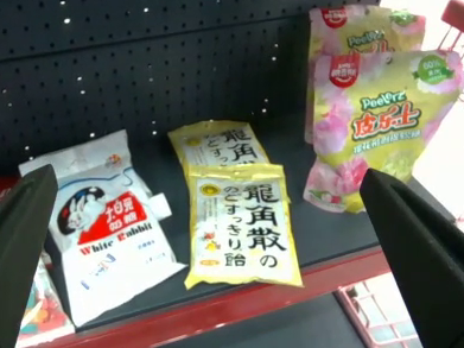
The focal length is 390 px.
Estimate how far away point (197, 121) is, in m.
0.632
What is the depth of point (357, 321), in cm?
79.9
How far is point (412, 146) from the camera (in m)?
0.474
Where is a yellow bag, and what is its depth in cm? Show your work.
Pixel: (242, 236)
Opposite edges: (191, 226), (290, 224)
Size in pixels = sqrt((290 - 191)**2 + (226 - 224)**2) = 99 px
Physical size ~ 12.2 cm
Distance from the camera = focal length * physical size / size in pixels = 390 * 12.2 / 99 = 48.1 cm
